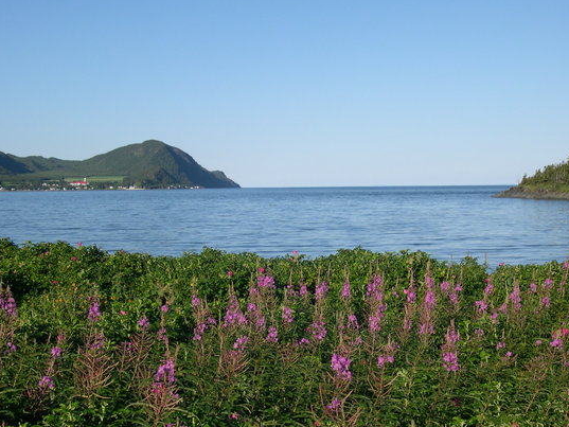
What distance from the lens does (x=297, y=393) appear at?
4738mm

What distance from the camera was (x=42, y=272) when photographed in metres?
11.5

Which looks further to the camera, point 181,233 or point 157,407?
point 181,233

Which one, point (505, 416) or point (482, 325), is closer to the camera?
point (505, 416)

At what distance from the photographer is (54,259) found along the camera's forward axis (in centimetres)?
1207

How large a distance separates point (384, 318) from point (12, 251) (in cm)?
1010

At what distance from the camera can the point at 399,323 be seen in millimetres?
7295

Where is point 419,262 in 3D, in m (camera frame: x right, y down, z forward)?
(2.95, 1.07, 11.48)

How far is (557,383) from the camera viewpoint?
17.1ft

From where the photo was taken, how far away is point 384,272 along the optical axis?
10.4 meters

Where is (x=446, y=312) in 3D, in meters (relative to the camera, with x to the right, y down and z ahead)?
(2.52, 1.54, 8.17)

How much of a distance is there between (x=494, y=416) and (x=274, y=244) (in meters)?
29.9

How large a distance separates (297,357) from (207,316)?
84.9 inches

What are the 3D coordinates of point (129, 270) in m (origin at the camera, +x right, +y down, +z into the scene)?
(-3.35, 1.24, 11.31)

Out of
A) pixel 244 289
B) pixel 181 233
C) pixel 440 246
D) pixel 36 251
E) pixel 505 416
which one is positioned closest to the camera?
pixel 505 416

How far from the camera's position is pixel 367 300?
28.0ft

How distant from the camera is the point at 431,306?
7.16 m

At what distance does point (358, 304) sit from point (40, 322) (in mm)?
5133

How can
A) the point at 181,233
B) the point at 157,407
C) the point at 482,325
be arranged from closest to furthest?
the point at 157,407
the point at 482,325
the point at 181,233

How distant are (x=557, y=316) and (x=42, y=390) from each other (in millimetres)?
7440

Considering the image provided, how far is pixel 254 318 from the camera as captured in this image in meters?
6.56

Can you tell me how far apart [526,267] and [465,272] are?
228 cm

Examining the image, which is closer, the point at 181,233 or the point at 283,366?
the point at 283,366
